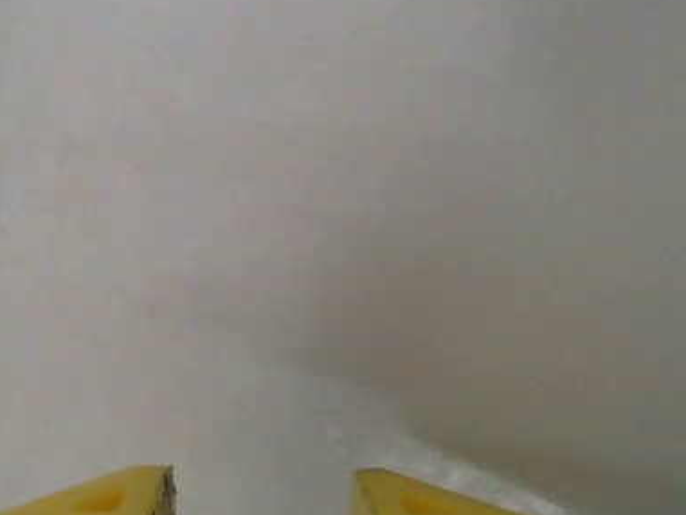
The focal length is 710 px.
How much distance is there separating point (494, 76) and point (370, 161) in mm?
19

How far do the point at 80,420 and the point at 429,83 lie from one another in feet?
0.287

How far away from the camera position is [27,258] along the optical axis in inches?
4.81

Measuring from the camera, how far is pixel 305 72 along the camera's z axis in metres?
0.097

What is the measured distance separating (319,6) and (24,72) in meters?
0.053

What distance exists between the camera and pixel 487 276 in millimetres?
97

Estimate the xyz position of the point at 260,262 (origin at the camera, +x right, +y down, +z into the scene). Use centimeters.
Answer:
(-1.3, 0.1, 10.7)

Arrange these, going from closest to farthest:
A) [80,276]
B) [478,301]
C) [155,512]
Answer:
[155,512]
[478,301]
[80,276]

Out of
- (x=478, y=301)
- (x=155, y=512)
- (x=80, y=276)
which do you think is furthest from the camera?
(x=80, y=276)

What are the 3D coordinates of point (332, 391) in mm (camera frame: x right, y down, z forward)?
(-2, 20, 109)

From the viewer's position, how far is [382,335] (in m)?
0.104

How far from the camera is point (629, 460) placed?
0.097 metres

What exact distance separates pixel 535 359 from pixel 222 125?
0.179ft

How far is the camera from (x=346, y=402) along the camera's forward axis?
109mm

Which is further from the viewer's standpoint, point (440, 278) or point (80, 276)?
point (80, 276)

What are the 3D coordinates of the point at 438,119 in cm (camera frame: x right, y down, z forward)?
(1.2, -1.8, 9.3)

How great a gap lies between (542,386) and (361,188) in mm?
36

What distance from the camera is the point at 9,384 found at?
0.433 ft

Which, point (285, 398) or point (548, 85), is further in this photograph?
point (285, 398)

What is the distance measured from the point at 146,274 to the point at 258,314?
21mm

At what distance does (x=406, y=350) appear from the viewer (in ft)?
0.339

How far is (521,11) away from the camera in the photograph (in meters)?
0.087

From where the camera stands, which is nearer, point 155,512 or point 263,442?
point 155,512
